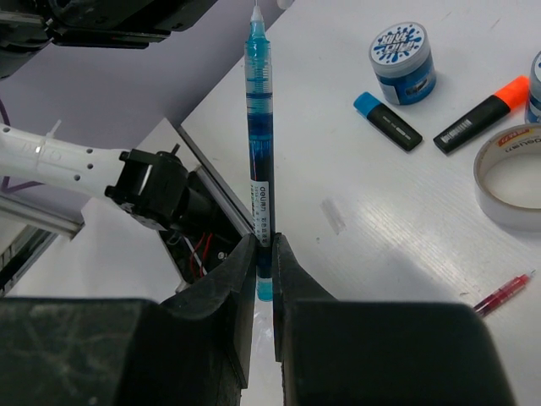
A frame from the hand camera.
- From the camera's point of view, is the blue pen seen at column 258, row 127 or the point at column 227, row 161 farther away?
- the point at column 227, row 161
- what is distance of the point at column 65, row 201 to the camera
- 26.7 inches
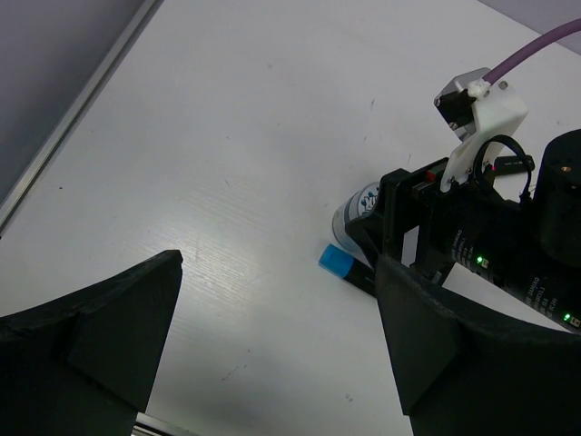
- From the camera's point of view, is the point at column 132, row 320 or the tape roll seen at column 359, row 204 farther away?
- the tape roll seen at column 359, row 204
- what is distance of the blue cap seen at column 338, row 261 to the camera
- 15.4 inches
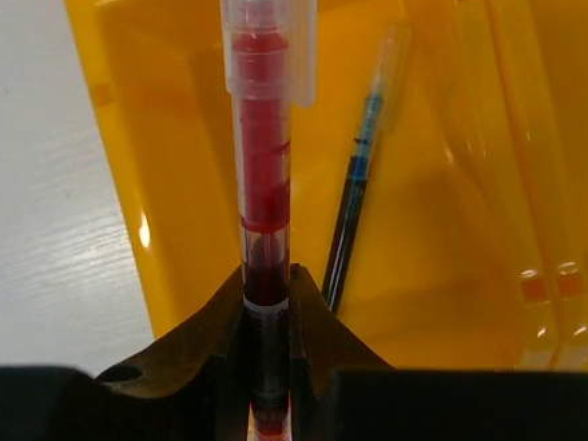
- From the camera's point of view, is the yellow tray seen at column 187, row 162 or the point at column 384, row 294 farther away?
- the point at column 384, row 294
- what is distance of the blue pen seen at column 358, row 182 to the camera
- 8.7 inches
